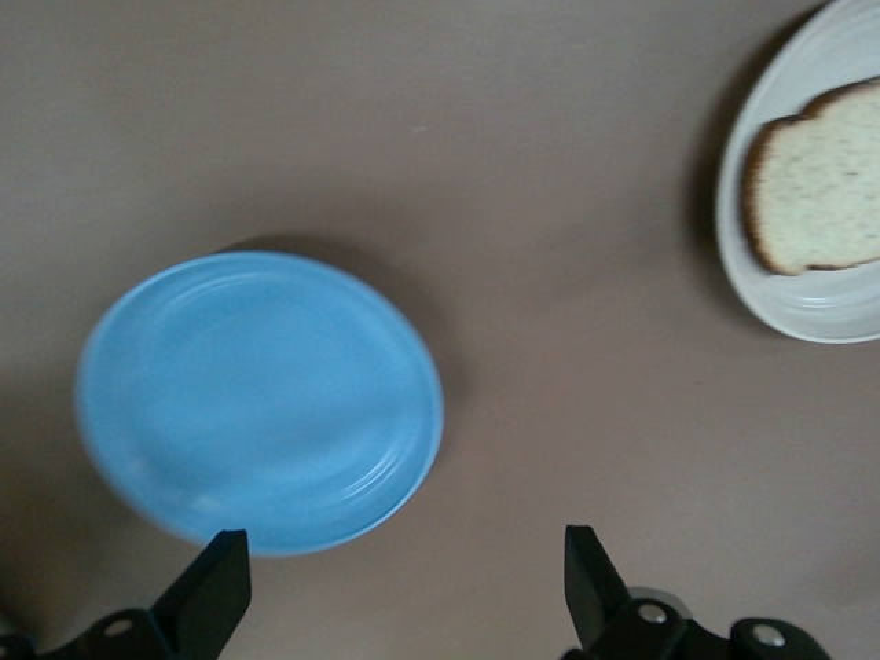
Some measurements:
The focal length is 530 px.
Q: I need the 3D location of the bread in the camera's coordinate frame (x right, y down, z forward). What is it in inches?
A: [8.0, -3.3, 11.5]
